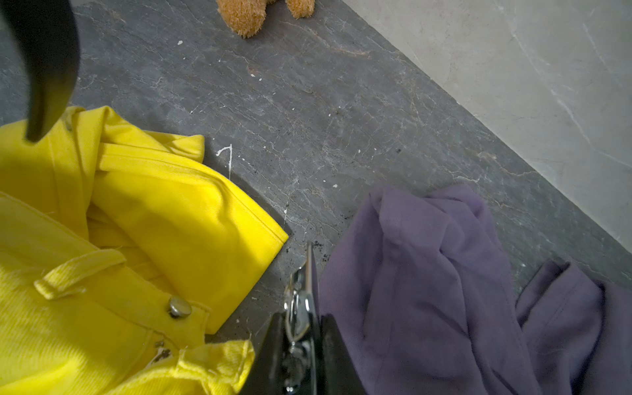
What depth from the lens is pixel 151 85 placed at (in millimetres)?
323

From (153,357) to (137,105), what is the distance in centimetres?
30.6

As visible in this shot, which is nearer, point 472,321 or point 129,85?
point 472,321

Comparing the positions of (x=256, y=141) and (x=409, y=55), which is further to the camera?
(x=409, y=55)

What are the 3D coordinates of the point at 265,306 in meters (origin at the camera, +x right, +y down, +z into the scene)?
(-0.042, 0.111, 0.242)

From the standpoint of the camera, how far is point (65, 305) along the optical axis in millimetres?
118

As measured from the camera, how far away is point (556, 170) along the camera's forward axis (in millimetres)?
362

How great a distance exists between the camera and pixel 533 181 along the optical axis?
360 millimetres

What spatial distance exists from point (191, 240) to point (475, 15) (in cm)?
49.6

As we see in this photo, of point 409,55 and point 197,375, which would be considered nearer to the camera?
point 197,375

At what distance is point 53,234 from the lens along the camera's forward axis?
14.6 cm

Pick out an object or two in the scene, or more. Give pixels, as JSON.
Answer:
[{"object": "buckle", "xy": [300, 297]}]

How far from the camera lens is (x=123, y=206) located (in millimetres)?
233

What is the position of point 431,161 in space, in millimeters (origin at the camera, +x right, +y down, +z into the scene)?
(197, -52, 344)

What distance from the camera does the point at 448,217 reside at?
9.33 inches

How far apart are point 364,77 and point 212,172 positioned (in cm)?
30.3

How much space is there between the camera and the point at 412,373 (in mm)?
208

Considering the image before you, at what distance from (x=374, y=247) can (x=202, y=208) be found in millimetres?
201
